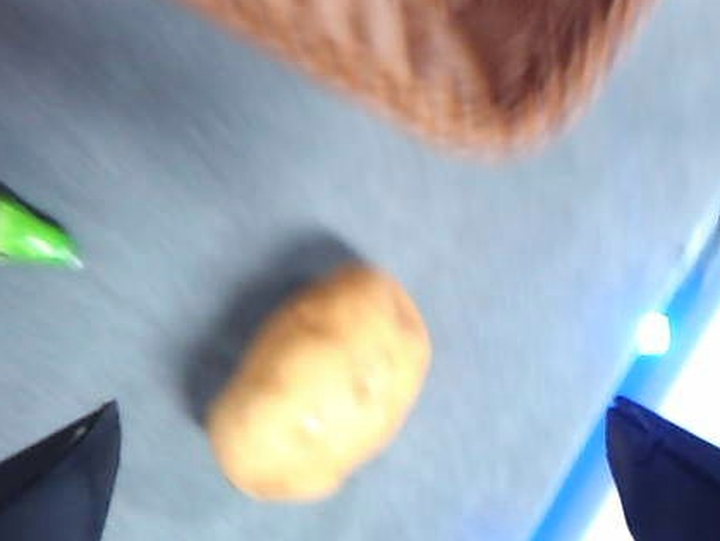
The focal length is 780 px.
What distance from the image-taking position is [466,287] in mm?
335

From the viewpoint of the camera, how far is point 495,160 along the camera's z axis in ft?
1.104

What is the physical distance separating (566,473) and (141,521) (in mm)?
182

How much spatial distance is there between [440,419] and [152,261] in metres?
0.137

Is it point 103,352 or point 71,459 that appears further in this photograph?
point 103,352

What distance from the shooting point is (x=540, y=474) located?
1.132ft

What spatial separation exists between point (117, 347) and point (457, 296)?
0.461ft

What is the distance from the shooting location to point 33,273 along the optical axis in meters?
0.294

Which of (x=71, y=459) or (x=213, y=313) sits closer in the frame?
(x=71, y=459)

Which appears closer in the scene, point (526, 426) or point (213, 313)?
point (213, 313)

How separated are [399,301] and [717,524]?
0.623ft

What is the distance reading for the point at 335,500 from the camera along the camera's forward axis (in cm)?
32.4

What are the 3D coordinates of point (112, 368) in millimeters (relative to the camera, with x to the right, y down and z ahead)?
(-95, 38, 302)

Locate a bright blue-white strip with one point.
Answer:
(645,373)

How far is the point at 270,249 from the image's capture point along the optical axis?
315mm

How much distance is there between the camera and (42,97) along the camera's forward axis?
0.962 ft

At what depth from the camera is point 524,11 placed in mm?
243

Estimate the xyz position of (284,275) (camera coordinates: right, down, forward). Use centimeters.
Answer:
(-3.1, 0.2, 31.7)
